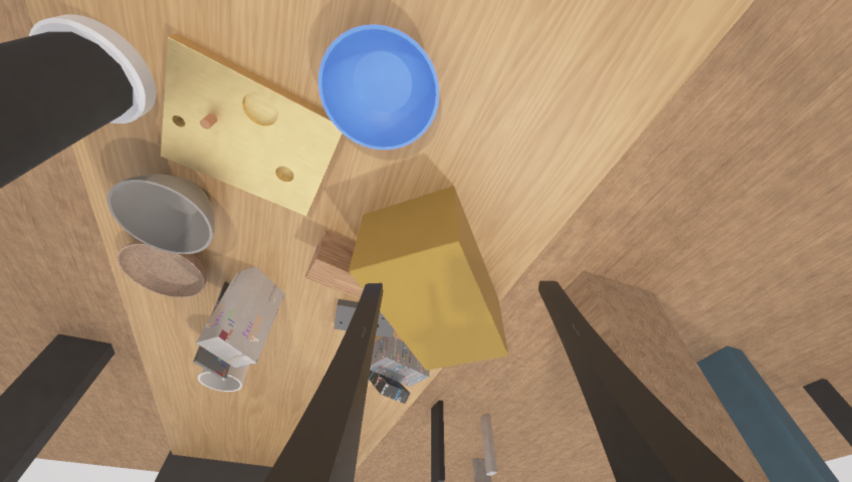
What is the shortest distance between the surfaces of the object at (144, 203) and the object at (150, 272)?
roughly 0.036 meters
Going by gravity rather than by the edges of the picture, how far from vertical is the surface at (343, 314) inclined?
roughly 90°
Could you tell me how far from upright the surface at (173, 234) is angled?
roughly 27°
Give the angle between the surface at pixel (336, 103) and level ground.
roughly 61°
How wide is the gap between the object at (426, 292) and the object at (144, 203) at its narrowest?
roughly 0.163 meters
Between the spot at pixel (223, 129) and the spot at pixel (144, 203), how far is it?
roughly 0.156 meters
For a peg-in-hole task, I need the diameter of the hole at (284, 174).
roughly 0.020 meters
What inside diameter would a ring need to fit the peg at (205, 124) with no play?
roughly 0.010 meters
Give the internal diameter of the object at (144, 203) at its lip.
roughly 0.099 meters
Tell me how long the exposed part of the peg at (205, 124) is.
roughly 0.014 meters
